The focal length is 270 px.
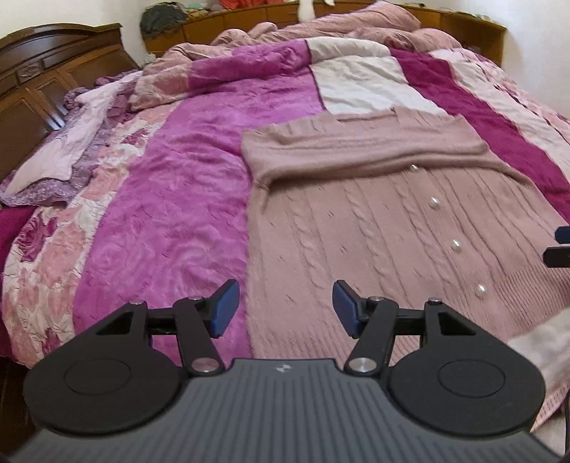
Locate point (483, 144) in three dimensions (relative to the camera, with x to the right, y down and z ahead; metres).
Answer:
(0.349, -0.140, 0.357)

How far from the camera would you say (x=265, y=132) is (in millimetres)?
451

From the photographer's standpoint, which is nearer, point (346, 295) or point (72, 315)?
point (346, 295)

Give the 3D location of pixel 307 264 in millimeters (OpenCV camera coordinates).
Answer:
(23, 40, 263)

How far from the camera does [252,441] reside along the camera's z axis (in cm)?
3.7

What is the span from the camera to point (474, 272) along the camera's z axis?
0.742ft

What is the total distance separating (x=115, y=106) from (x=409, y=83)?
913 millimetres

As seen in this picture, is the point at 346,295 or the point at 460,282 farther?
the point at 460,282

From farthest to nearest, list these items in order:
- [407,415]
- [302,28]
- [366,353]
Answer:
1. [302,28]
2. [366,353]
3. [407,415]

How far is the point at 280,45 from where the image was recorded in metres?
0.742

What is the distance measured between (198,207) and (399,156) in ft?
0.938

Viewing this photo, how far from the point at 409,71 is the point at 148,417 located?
0.879 m

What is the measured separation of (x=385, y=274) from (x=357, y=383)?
0.684 ft

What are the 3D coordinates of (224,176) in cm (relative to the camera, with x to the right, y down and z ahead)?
(-9.0, -7.1, 38.8)

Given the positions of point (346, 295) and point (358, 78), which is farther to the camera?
point (358, 78)

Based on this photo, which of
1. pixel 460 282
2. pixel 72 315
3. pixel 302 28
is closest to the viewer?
pixel 460 282

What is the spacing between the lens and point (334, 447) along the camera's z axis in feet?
0.116

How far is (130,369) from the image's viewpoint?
5.2cm

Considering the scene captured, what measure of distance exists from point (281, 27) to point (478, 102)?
199.9 cm

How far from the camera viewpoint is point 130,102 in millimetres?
721

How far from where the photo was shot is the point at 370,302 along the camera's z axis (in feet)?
0.327

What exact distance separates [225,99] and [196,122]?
134mm

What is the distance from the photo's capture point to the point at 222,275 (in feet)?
0.860
